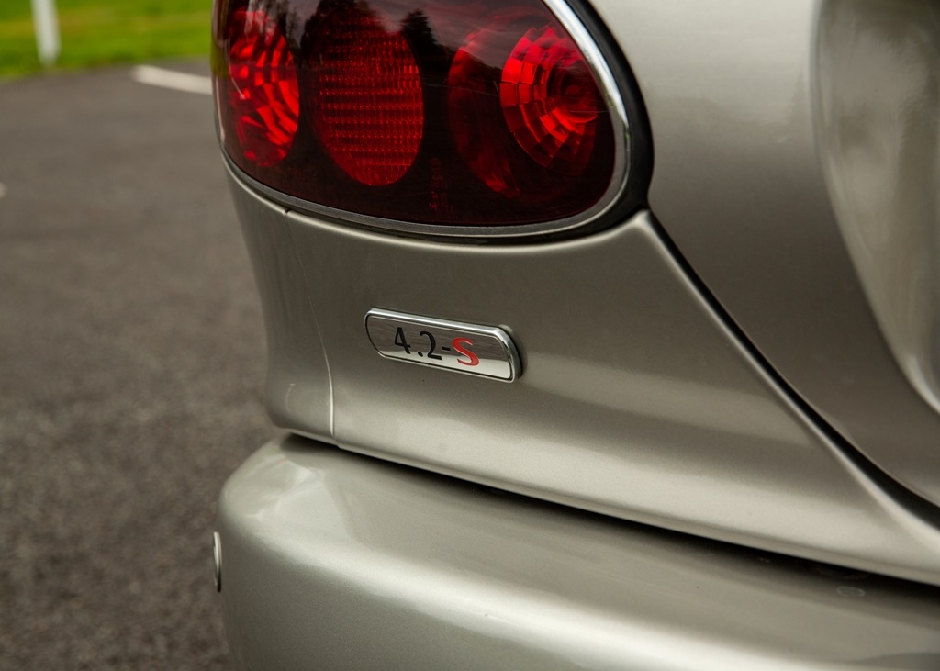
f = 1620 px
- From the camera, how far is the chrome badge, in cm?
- That's 102.2 cm.
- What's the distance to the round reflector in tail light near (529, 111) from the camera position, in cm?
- The round reflector in tail light near (529, 111) sits about 95.2 cm away.
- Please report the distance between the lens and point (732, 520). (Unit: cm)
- Estimated at 96.6 cm.
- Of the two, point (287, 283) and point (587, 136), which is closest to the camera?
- The nearer one is point (587, 136).
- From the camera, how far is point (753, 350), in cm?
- Somewhere near 93.0 cm.
